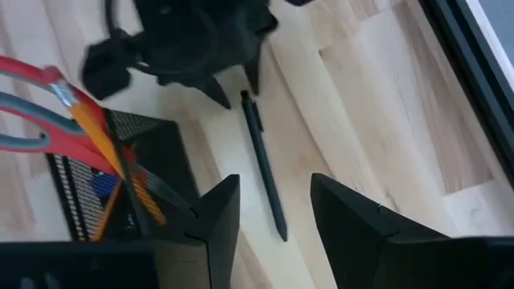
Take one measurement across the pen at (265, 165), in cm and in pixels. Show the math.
Physical span ≈ 14.9 cm
Opposite edges: (244, 89), (287, 240)
Apparent span = √((287 − 244)² + (240 − 89)²) = 157 px
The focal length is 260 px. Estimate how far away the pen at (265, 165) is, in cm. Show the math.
Depth = focal length × physical span ÷ apparent span = 260 × 14.9 ÷ 157 = 24.7 cm
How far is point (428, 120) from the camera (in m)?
0.23
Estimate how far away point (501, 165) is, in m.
0.22
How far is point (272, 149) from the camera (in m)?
0.25
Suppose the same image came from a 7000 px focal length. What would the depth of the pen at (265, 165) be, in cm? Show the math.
Depth = focal length × physical span ÷ apparent span = 7000 × 14.9 ÷ 157 = 664.3 cm
